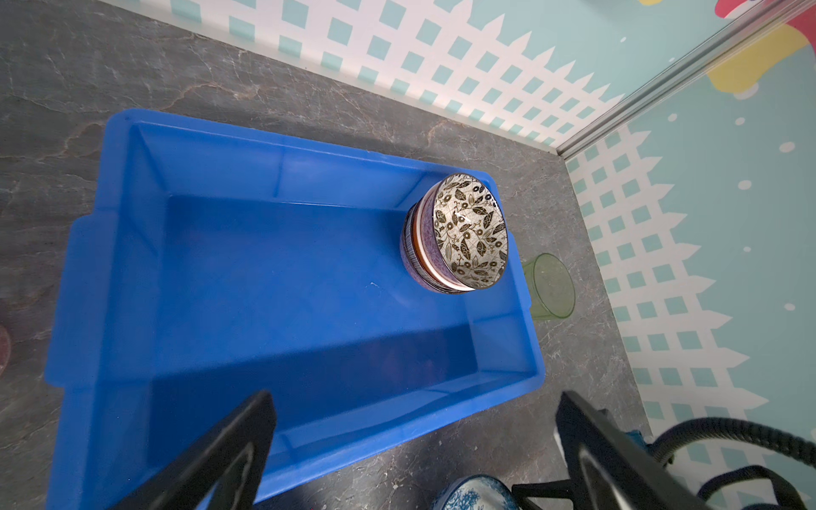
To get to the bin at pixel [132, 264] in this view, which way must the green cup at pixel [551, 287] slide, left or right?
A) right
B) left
B) left
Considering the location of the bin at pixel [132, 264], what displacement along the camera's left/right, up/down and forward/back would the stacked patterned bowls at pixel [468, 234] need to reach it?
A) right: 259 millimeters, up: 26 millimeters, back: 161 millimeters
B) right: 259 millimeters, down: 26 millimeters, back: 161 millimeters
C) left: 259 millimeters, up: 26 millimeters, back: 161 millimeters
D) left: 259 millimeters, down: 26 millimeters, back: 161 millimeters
D) left: 259 millimeters, down: 26 millimeters, back: 161 millimeters
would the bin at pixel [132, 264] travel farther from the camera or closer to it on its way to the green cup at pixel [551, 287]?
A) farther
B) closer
A) farther
